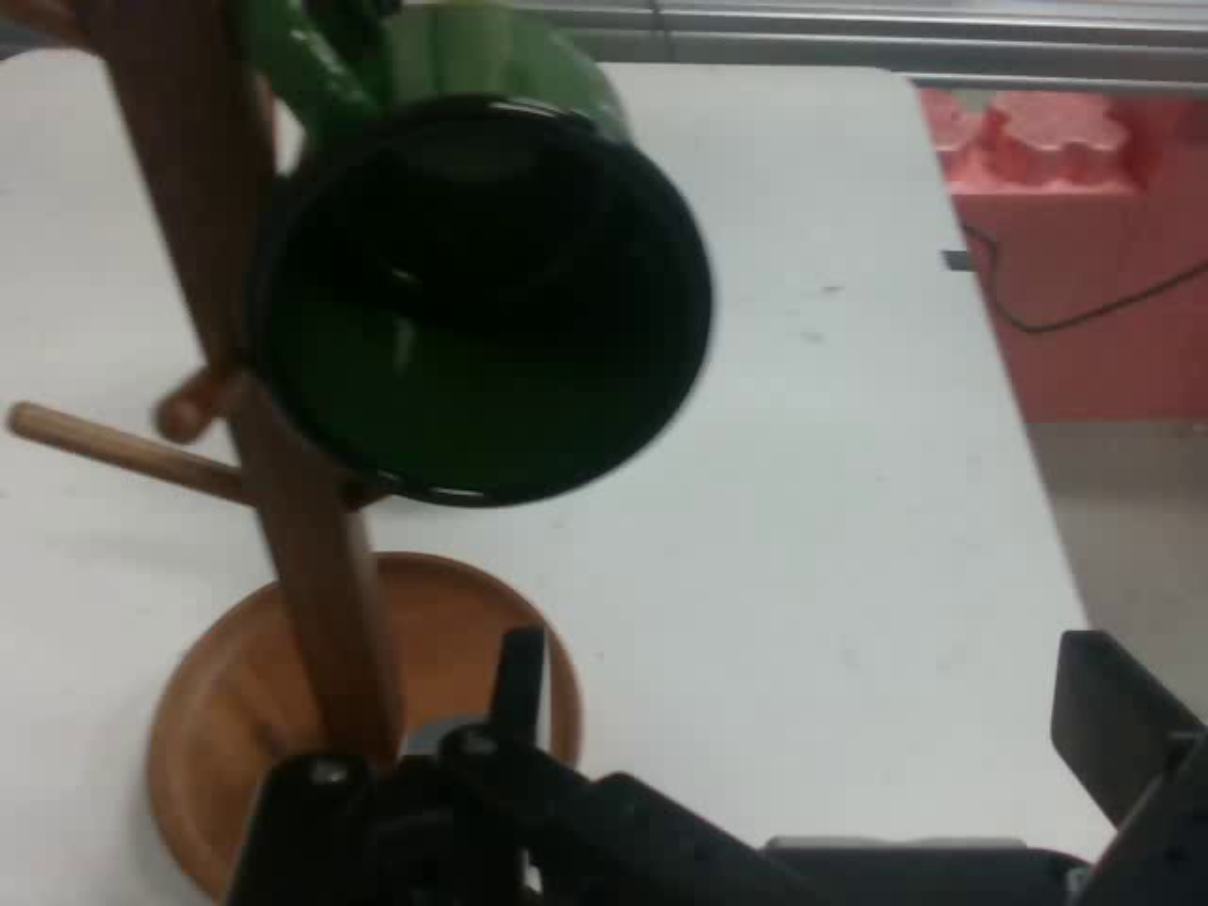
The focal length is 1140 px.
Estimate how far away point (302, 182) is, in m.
0.196
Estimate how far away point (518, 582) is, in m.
0.461
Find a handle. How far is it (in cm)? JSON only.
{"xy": [299, 48], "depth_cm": 20.1}
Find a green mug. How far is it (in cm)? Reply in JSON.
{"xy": [480, 297], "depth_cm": 27.6}
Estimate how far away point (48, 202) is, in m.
0.649
